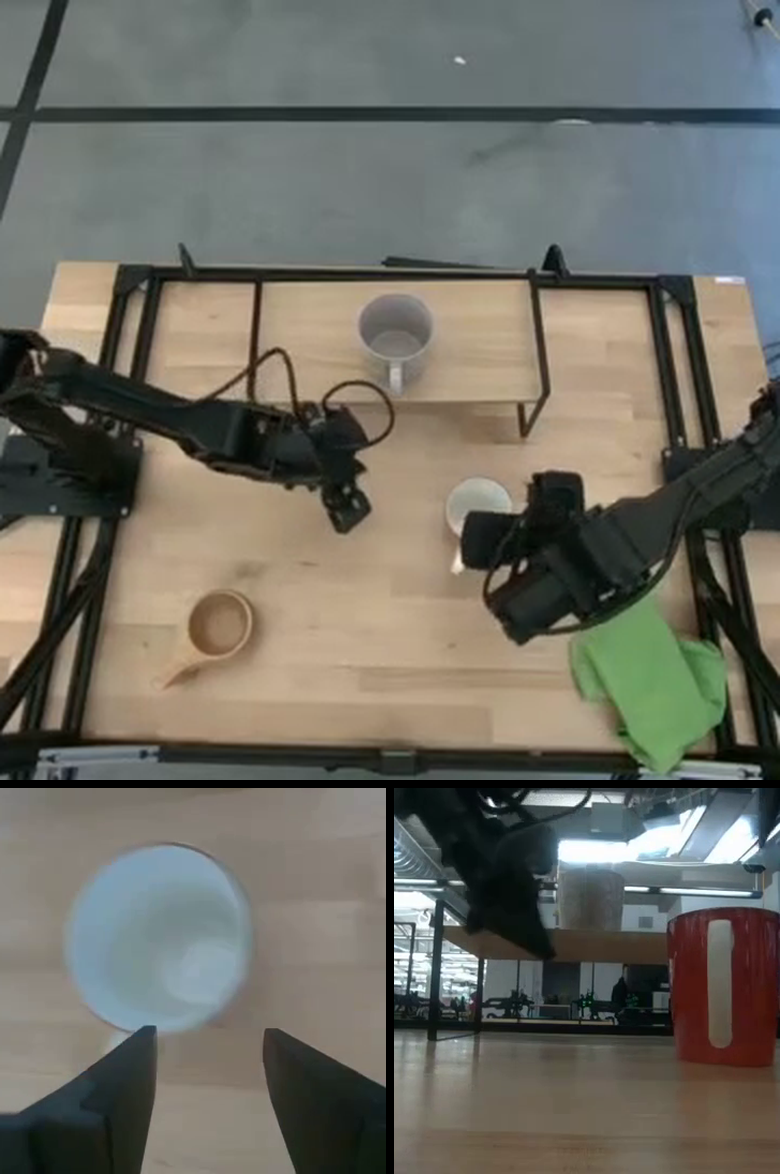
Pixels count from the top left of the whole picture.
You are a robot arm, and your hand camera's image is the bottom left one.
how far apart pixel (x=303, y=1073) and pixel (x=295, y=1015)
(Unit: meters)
Somewhere around 0.193 m.

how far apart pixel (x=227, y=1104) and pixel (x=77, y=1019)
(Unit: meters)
Somewhere around 0.143 m.

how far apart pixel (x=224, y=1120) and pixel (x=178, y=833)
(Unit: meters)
Somewhere around 0.232 m.

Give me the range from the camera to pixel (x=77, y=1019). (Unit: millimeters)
The camera is 296 mm from pixel (x=77, y=1019).

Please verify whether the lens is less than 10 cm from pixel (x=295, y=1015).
no

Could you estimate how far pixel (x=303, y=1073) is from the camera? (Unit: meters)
Roughly 0.075 m from the viewpoint.

